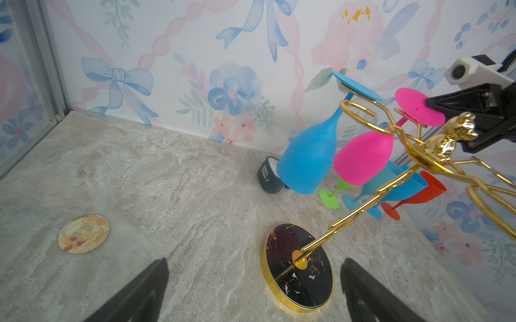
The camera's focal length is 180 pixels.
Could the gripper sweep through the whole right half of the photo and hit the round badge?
no
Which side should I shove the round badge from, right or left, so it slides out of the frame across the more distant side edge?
left
